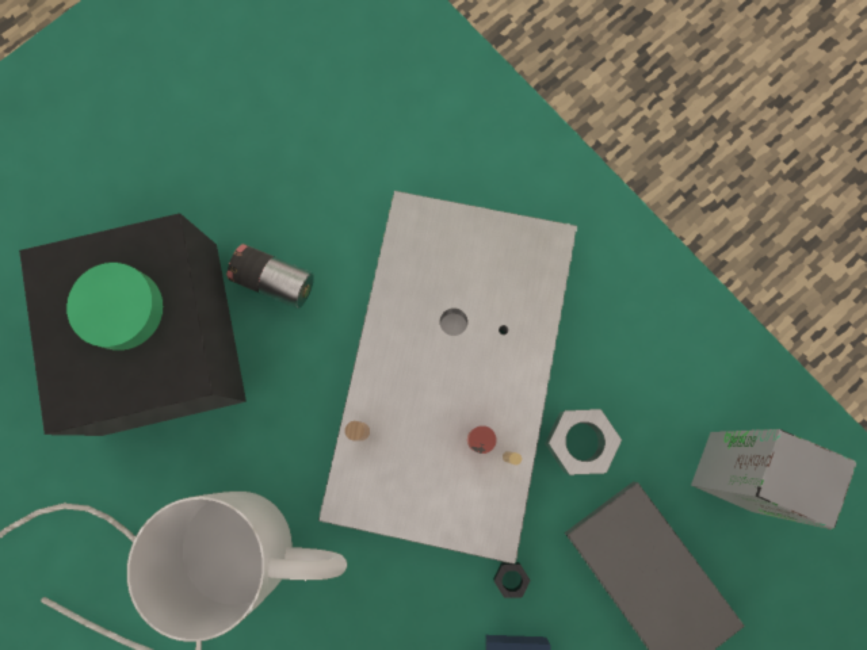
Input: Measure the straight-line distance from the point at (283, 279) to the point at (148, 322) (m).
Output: 0.089
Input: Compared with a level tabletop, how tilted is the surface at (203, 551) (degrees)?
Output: 0
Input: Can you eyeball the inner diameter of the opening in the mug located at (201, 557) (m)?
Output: 0.071
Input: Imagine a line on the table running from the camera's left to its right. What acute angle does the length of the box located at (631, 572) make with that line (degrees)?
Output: 55
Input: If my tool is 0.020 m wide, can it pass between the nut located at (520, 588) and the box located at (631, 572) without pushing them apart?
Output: Yes.
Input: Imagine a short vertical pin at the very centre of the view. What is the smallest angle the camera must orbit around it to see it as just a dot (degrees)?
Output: 10
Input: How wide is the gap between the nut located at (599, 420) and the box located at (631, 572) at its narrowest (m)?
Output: 0.017
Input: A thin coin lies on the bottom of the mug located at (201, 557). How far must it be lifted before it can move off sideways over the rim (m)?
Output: 0.070
